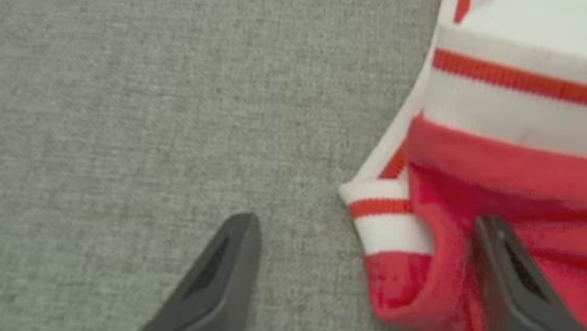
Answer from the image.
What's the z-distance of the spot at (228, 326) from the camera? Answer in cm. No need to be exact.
8

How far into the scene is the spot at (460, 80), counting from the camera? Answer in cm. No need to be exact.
9

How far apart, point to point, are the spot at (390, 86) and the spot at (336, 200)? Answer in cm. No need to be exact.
4

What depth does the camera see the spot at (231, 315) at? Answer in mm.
83

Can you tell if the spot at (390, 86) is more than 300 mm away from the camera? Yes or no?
no

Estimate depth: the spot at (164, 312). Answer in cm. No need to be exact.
8

